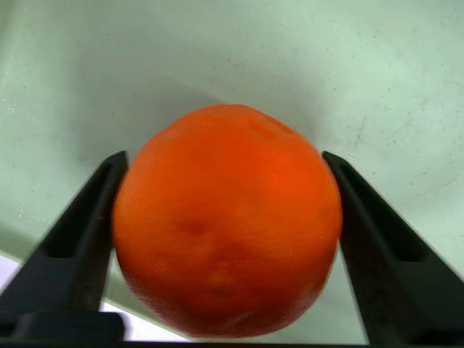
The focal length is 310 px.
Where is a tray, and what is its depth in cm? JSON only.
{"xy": [90, 70], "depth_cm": 13.6}
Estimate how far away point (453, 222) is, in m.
0.142
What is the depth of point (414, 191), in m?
0.140
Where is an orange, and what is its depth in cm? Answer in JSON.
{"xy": [225, 223], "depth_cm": 7.3}
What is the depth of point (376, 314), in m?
0.075
